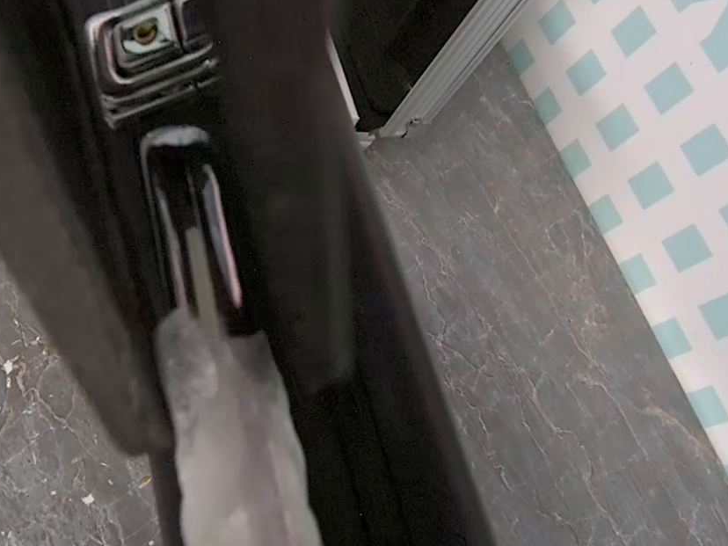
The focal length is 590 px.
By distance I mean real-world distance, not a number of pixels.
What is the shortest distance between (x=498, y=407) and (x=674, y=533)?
0.530ft

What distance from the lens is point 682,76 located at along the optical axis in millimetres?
547

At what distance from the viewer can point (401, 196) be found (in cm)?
43.6

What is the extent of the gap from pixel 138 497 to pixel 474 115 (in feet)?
1.344

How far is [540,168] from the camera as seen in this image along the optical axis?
555 millimetres

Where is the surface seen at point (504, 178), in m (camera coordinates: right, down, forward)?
(0.115, -0.075, 0.518)

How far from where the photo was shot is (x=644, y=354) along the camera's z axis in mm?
514

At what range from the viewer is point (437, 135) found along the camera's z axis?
0.493 meters

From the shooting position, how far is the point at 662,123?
0.562m

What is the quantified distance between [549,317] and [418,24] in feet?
0.742

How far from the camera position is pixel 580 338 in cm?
47.8

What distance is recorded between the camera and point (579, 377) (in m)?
0.456

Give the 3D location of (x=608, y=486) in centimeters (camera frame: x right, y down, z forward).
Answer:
(16.4, 13.6, 42.2)

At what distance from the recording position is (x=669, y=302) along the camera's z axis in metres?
0.573

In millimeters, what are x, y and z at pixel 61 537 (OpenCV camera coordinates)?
(-124, 101, 226)

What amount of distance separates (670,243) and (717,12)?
0.180 m

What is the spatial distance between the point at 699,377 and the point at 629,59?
27.5 centimetres
